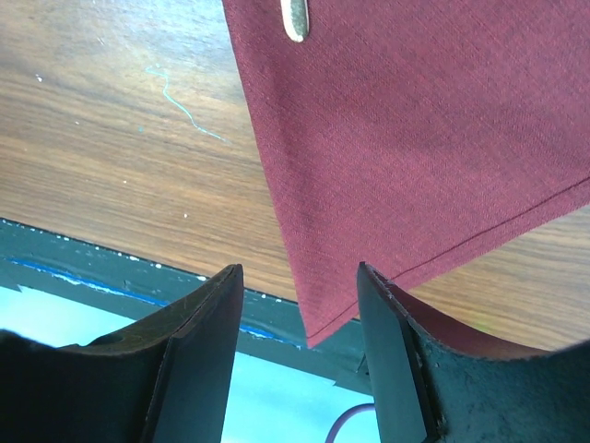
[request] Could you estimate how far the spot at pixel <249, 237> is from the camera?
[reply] 27.3 cm.
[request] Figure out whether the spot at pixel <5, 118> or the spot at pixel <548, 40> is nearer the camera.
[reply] The spot at pixel <548, 40>.
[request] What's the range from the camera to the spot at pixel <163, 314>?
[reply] 9.2 cm.
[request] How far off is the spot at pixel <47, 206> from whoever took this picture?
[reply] 30.8 cm.
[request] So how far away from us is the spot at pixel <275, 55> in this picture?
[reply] 17.0 cm.
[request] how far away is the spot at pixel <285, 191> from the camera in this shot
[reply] 21.8 cm.
